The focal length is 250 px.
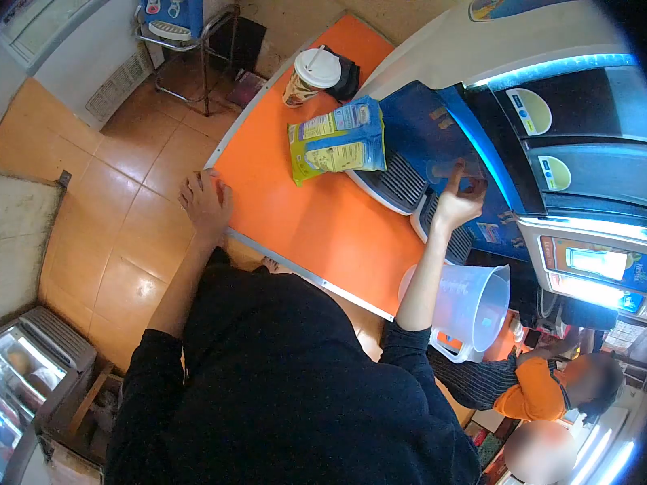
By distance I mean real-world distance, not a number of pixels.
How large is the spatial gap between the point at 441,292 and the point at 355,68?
0.62m

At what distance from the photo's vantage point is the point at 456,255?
2.207 ft

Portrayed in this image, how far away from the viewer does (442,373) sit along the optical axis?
39.42 inches

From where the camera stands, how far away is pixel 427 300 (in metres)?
0.40

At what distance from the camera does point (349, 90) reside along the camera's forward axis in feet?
1.86

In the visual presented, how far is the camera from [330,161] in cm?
44.8

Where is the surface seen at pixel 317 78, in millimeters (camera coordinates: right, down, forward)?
(-4, -288, 369)

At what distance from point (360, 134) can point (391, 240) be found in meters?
0.32

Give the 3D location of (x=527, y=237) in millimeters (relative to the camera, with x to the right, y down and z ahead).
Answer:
(371, -12, 337)

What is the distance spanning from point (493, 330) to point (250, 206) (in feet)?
2.27

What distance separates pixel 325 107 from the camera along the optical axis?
0.54m

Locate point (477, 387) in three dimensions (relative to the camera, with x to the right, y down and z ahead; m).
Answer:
(0.748, 0.668, 0.860)

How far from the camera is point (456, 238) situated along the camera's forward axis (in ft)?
2.16

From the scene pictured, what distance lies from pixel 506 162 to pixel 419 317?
292mm

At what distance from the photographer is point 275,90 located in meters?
0.49

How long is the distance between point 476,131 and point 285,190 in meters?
0.40

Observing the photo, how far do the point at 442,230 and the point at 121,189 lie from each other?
1.41m

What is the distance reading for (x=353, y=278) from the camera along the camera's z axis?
2.019 ft
